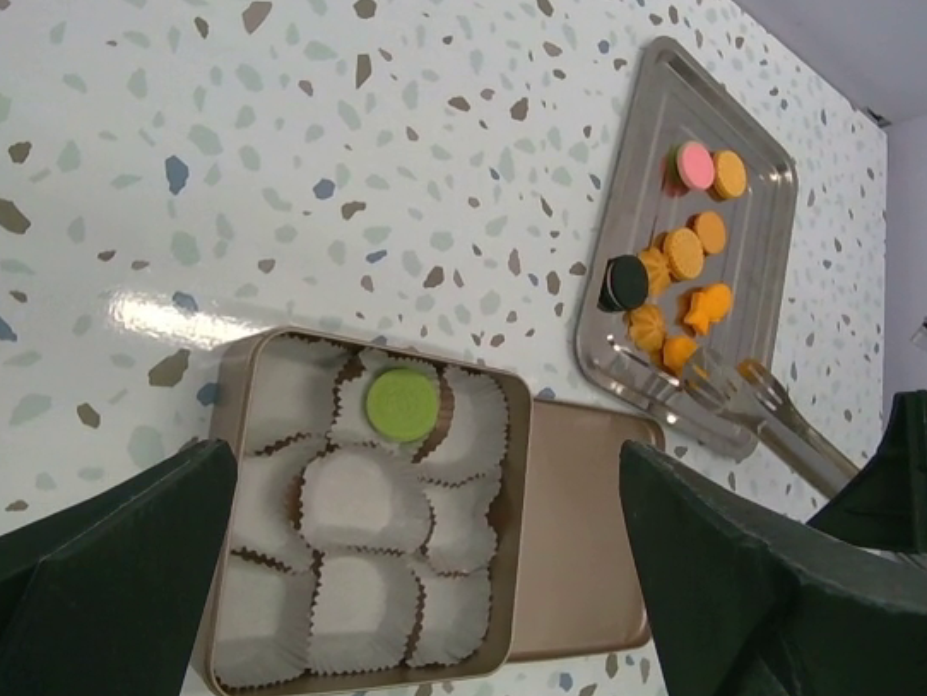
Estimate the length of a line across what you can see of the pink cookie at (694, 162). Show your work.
Actual size ≈ 4.5 cm
Endpoints: (694, 142), (694, 188)
Size in pixels = 188 - 142 = 46 px
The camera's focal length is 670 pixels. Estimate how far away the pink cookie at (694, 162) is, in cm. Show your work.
Distance = focal length × actual size / size in pixels = 670 × 4.5 / 46 = 65.5 cm
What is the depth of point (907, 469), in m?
0.411
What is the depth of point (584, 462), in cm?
52.6
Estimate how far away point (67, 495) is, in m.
0.327
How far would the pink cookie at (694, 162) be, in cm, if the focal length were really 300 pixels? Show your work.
Distance = focal length × actual size / size in pixels = 300 × 4.5 / 46 = 29.3 cm
